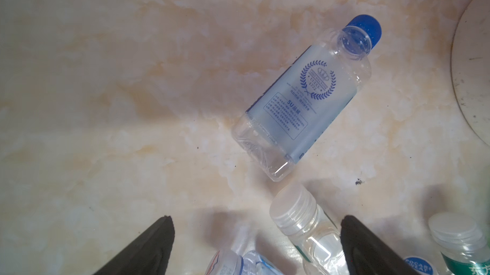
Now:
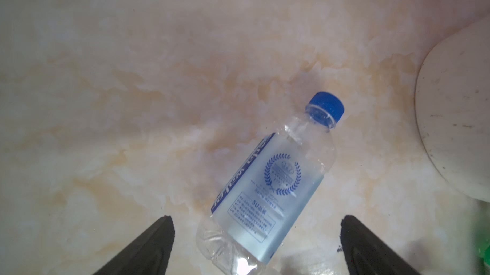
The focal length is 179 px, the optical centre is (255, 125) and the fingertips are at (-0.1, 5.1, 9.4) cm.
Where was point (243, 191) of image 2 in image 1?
[278, 91]
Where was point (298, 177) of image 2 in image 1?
[333, 85]
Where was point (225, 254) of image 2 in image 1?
[257, 151]
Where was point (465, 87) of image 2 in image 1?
out of view
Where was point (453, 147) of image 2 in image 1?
[489, 91]
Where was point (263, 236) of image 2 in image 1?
[295, 134]
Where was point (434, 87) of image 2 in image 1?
[478, 28]
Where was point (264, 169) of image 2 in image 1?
[300, 73]
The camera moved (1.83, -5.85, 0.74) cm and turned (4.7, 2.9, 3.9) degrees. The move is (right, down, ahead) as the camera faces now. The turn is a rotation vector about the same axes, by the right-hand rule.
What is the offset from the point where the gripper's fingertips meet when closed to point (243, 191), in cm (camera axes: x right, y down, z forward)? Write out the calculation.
Same point in image 1: (278, 91)
Lens distortion: small
With the camera's turn undone = (278, 91) rotated by (-4.7, -2.9, -3.9) degrees = (267, 105)
Parallax in y = 105 - 191 = -86 px
Pixels from centre = 105 - 125 = -20 px
Depth = (focal length * move down - pixels from centre * move ahead) / parallax = (179 * (-5.85) - (-20) * 0.74) / (-86) = (-1047.15 - (-14.8)) / (-86) = -1032.35 / (-86) = 12.0 cm
Right of the camera ~ -0.8 cm
Down from the camera ~ 4.1 cm
From the fingertips = (right, down, depth) - fingertips = (-0.8, 4.1, 12.0) - (-0.1, 5.1, 9.4) = (-0.7, -1.0, 2.6) cm
Between the fingers? no
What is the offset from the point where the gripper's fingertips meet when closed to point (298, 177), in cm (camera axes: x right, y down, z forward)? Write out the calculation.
Same point in image 1: (333, 85)
Lens distortion: small
With the camera's turn undone = (333, 85) rotated by (-4.7, -2.9, -3.9) degrees = (319, 96)
Parallax in y = 96 - 177 = -81 px
Pixels from centre = 96 - 125 = -29 px
Depth = (focal length * move down - pixels from centre * move ahead) / parallax = (179 * (-5.85) - (-29) * 0.74) / (-81) = (-1047.15 - (-21.46)) / (-81) = -1025.69 / (-81) = 12.7 cm
Right of the camera ~ 3.1 cm
Down from the camera ~ 3.4 cm
From the fingertips = (right, down, depth) - fingertips = (3.1, 3.4, 12.7) - (-0.1, 5.1, 9.4) = (3.2, -1.7, 3.3) cm
Between the fingers? no
